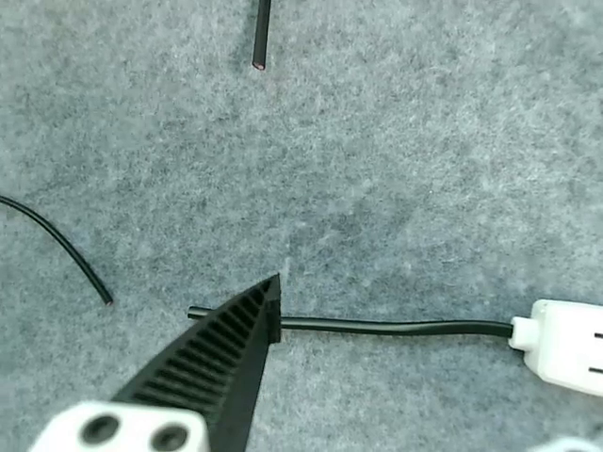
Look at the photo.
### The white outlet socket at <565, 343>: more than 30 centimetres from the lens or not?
no

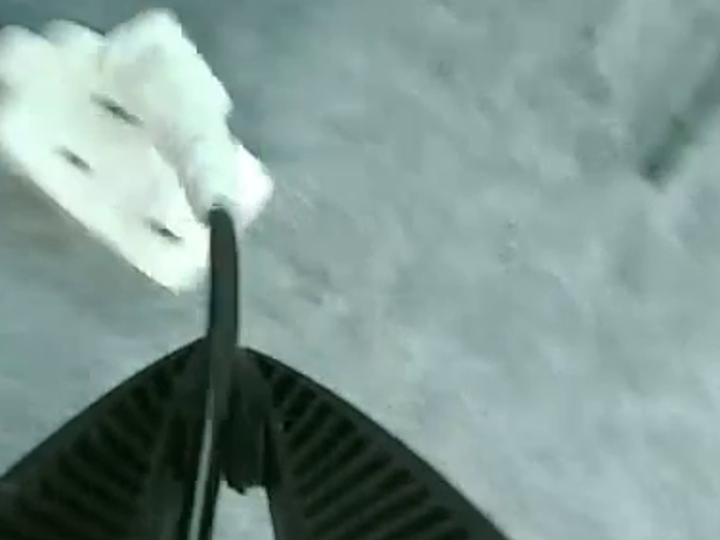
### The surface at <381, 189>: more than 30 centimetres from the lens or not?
no

